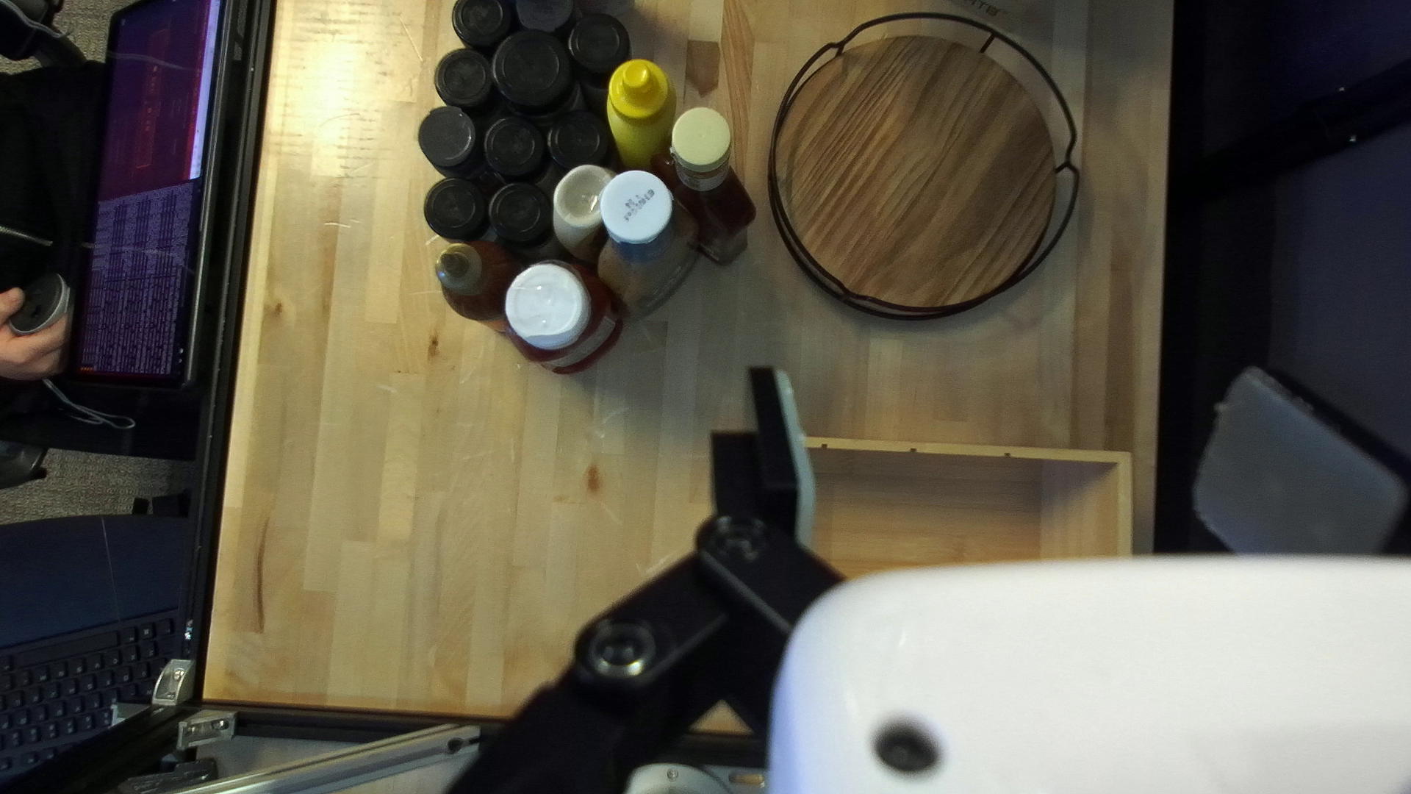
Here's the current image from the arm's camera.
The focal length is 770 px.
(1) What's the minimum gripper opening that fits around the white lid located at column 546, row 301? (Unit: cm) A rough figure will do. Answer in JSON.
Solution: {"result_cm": 5}
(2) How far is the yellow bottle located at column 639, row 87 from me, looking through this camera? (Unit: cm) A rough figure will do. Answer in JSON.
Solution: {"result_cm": 50}
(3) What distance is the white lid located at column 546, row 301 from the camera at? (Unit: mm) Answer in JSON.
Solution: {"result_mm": 494}
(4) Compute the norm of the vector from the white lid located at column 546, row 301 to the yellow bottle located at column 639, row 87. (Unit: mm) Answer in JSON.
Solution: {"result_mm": 152}
